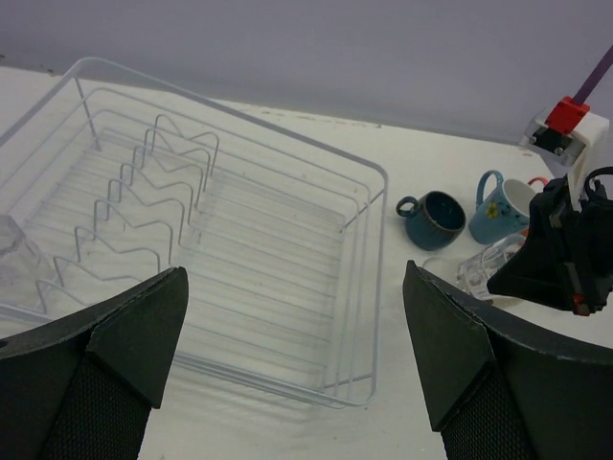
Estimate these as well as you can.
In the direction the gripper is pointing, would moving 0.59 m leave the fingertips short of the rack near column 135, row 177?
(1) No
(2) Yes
(1) No
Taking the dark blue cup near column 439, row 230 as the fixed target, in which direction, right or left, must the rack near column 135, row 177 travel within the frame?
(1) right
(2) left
(1) right
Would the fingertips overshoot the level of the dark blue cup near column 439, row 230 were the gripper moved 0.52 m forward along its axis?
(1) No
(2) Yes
(2) Yes
